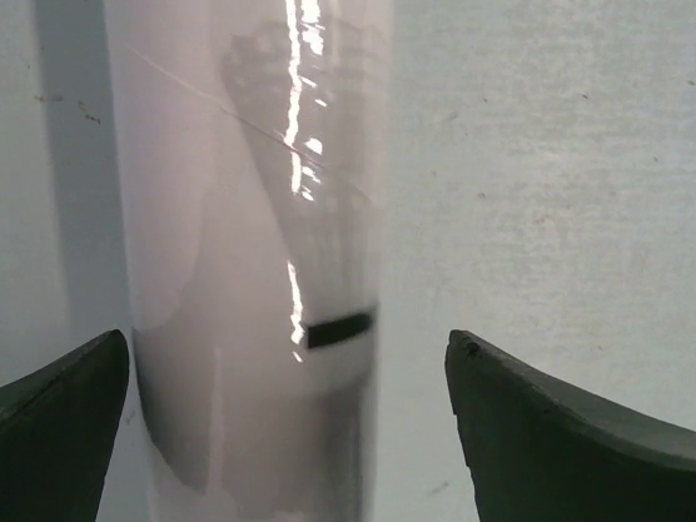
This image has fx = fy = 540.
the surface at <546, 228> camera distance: 182 mm.
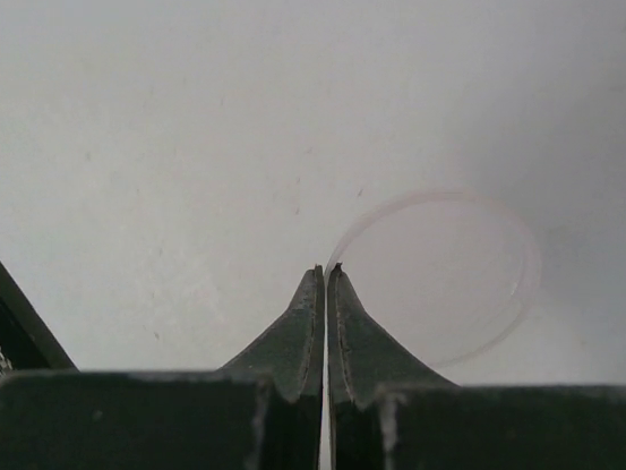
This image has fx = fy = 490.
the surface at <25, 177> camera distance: 310 mm.
